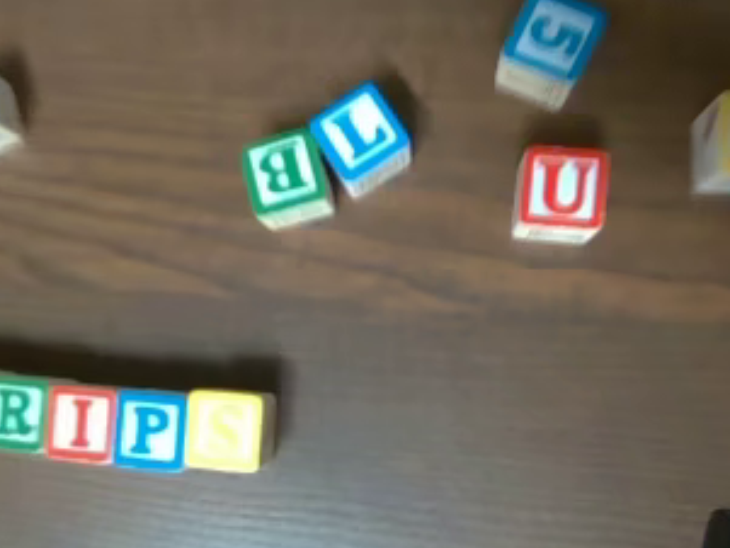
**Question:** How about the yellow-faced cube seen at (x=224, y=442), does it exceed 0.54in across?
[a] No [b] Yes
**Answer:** [b] Yes

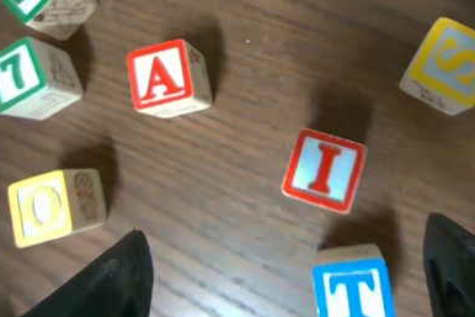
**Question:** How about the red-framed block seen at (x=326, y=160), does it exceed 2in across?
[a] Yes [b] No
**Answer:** [b] No

